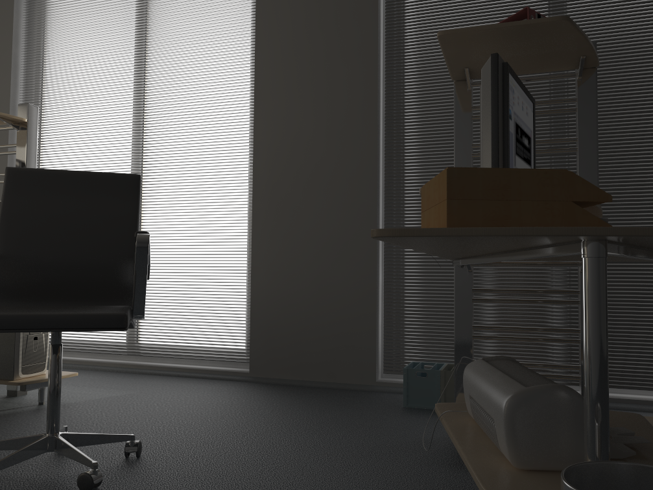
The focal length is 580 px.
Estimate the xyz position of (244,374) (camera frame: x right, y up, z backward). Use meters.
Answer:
(-0.50, -0.80, -3.55)

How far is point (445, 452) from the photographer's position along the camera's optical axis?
2137 millimetres

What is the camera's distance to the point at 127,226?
2.19 metres

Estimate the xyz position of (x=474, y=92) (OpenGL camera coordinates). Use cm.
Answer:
(84, 86, -327)

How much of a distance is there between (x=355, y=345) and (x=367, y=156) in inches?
43.4

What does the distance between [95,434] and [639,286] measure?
2.62 metres

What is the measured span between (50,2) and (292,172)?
2.46 m

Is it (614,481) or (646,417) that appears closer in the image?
(614,481)

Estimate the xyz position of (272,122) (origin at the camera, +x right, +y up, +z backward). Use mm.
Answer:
(-339, 764, -3584)

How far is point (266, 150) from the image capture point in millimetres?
3583

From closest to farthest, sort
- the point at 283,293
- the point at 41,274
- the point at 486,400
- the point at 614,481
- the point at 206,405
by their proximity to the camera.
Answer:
1. the point at 614,481
2. the point at 486,400
3. the point at 41,274
4. the point at 206,405
5. the point at 283,293

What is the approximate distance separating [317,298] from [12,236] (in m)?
1.77

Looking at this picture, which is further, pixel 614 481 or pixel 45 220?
pixel 45 220

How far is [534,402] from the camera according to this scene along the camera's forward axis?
42.9 inches

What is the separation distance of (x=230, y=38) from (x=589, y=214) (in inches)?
127

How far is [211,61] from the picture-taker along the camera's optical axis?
382cm

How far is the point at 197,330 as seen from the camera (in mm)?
3747

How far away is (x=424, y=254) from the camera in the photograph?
331 centimetres

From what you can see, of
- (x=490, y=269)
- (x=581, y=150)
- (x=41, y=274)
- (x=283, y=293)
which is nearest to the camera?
(x=41, y=274)

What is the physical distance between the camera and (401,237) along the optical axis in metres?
1.03

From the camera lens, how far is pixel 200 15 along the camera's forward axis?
4011 millimetres

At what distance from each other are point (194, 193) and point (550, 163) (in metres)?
2.27

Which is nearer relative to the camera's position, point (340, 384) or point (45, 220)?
point (45, 220)
